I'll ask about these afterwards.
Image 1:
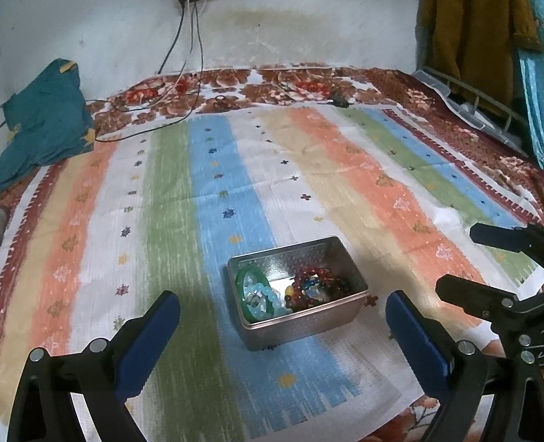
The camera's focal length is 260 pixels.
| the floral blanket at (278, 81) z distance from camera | 0.905 m |
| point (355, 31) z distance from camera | 0.914 m |
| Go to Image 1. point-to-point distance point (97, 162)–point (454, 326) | 0.835 m |
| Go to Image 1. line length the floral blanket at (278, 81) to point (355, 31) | 0.500 m |
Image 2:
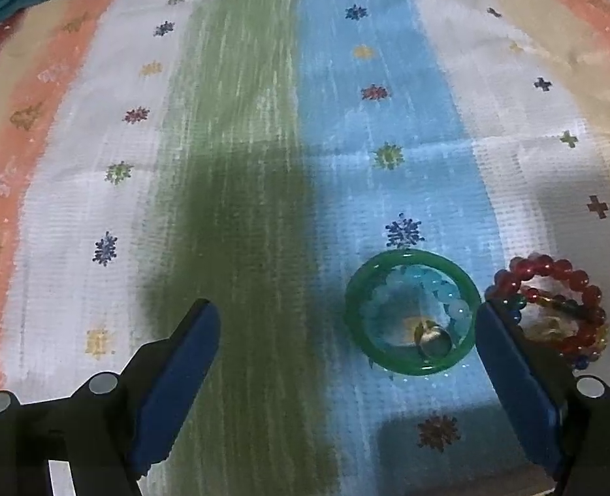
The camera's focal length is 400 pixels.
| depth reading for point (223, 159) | 0.262 m |
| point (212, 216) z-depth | 0.243 m |
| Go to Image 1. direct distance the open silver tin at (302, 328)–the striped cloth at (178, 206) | 0.310 m |
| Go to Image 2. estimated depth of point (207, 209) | 0.245 m |
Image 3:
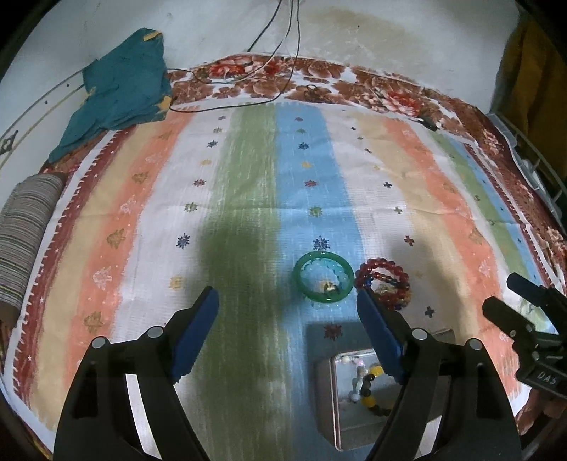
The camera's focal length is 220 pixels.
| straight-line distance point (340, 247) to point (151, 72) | 0.833 m |
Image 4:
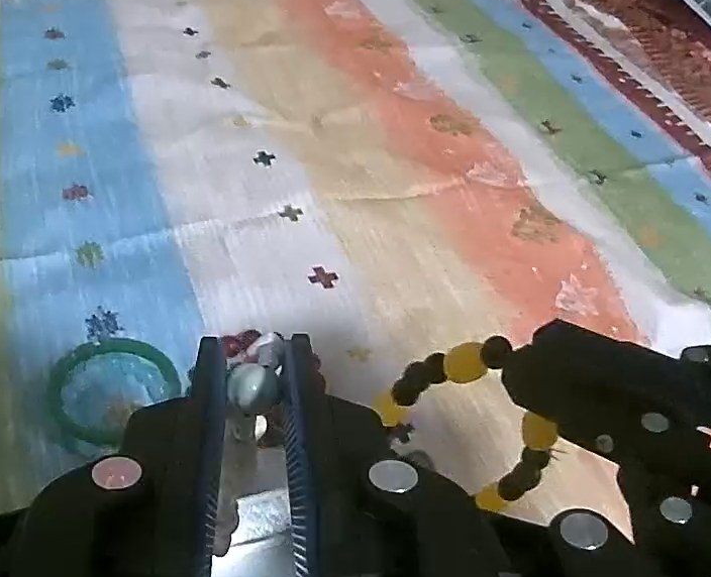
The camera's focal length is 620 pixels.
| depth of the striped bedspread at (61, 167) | 0.411 m |
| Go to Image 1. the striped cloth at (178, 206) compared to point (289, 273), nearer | Point (289, 273) |
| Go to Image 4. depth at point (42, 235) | 0.368 m |
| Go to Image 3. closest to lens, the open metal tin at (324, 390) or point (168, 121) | The open metal tin at (324, 390) |
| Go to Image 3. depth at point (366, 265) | 0.272 m |
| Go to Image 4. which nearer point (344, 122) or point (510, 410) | Point (510, 410) |
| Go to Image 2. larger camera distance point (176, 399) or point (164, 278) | Point (164, 278) |
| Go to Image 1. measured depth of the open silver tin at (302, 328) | 0.257 m |
